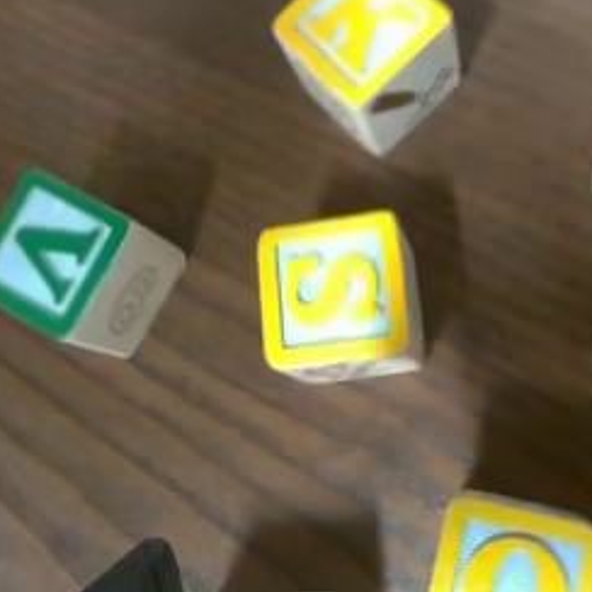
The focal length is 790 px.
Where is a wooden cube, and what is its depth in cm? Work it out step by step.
Pixel: (78, 270)
Edge pixels: (41, 331), (111, 209)
Apparent size = √((111 − 41)² + (331 − 209)²) = 141 px
True size ≈ 3.0 cm
Distance from the camera = focal length × true size ÷ apparent size = 790 × 3.0 ÷ 141 = 16.8 cm
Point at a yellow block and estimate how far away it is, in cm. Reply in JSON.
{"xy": [520, 554], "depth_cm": 14.7}
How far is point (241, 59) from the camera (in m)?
0.209
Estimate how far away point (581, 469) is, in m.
0.177
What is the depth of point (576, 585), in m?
0.145
